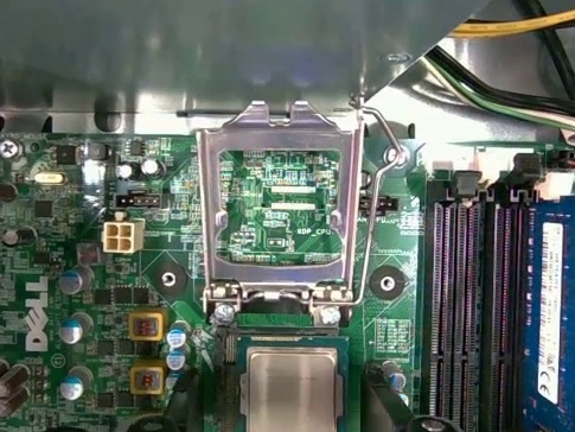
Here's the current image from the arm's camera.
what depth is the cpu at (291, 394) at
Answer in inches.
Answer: 6.2
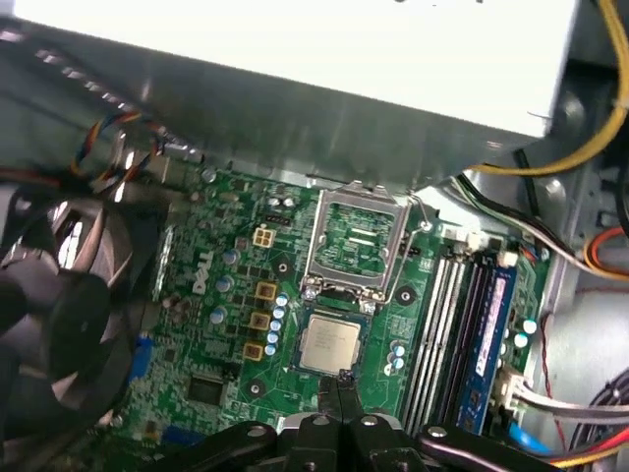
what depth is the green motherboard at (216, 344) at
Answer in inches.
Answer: 9.2
